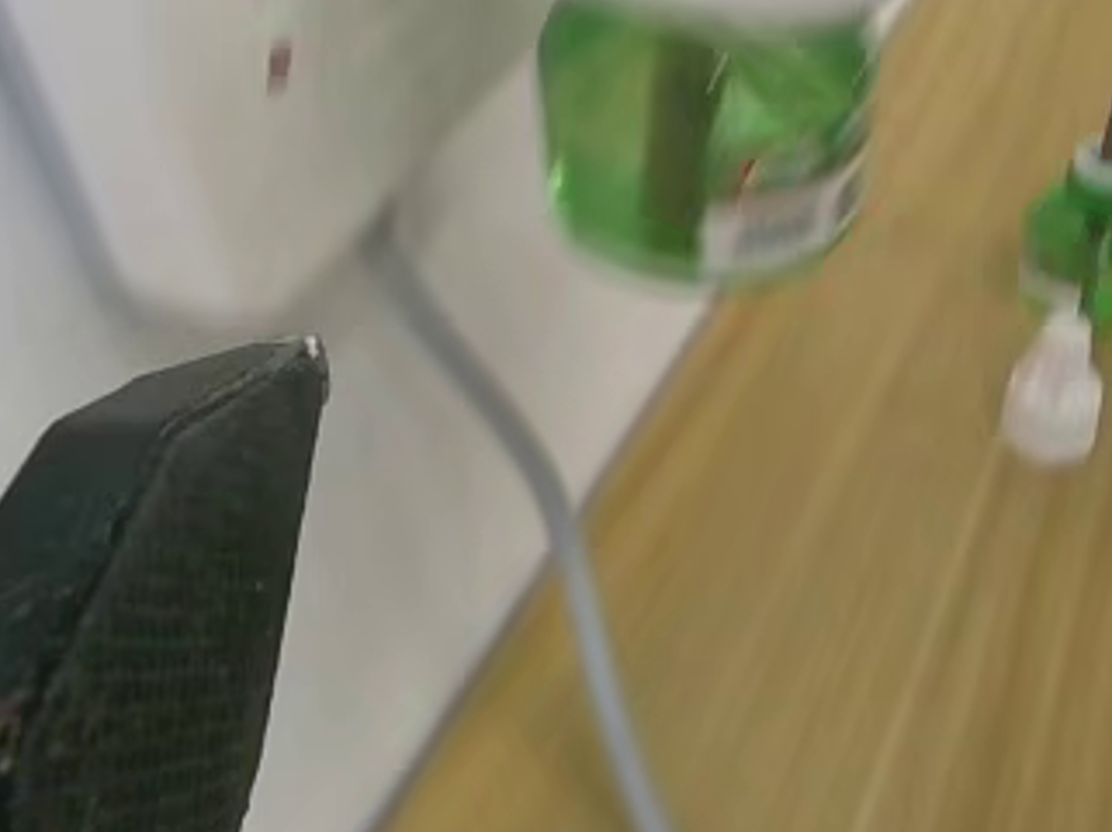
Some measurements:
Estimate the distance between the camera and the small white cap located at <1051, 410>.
0.366 meters
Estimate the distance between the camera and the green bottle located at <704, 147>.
0.168 meters
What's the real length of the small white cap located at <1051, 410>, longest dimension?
0.042 meters
